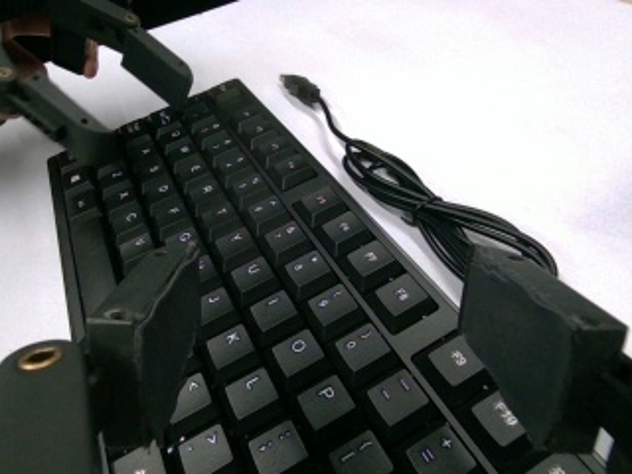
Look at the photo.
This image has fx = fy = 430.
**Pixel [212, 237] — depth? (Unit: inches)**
7.2 inches.

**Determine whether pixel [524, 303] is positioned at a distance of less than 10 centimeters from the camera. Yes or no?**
Yes.

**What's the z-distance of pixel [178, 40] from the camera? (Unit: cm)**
37.4 centimeters.

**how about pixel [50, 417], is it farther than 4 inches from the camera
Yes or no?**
No.

